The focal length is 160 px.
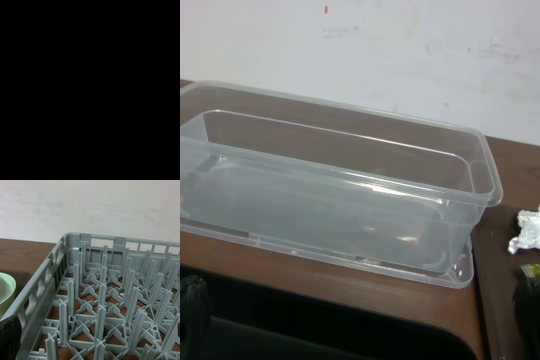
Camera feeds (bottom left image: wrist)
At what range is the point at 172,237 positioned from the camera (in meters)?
0.568

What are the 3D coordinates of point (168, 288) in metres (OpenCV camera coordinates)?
(0.193, 0.046, 0.387)

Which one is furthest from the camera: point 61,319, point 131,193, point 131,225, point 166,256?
point 131,225

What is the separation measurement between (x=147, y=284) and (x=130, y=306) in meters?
0.126

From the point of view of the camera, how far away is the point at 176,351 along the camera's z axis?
25.7cm

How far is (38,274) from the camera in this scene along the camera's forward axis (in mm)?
262

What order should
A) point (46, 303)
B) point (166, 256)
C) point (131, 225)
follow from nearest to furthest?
1. point (46, 303)
2. point (166, 256)
3. point (131, 225)

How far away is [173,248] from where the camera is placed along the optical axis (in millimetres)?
435

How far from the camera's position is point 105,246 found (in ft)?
1.390

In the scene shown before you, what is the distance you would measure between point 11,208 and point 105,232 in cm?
34.3

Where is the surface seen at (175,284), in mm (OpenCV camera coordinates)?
(221, 37, 410)

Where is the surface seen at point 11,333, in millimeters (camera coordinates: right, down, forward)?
(-42, 34, 89)

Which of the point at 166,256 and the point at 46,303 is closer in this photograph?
the point at 46,303

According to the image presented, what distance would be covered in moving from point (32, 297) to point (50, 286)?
6.9cm

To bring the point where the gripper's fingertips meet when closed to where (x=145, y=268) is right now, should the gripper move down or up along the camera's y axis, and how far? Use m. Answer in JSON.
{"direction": "up", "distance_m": 0.038}

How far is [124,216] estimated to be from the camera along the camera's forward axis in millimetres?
554

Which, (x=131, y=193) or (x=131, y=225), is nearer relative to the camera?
(x=131, y=193)

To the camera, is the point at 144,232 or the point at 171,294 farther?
the point at 144,232

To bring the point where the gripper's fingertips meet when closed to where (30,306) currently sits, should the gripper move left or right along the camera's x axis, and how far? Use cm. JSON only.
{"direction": "left", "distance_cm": 9.3}

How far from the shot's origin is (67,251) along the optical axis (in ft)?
1.446

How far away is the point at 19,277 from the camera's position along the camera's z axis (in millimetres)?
422

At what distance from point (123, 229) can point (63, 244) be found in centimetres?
26.2

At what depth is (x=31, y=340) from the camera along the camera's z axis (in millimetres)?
241

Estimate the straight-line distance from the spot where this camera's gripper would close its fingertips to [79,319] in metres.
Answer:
0.213

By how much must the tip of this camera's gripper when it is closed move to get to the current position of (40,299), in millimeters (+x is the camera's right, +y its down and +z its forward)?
(-86, 15, 179)

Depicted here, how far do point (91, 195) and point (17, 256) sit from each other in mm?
309

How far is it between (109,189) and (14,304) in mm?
464
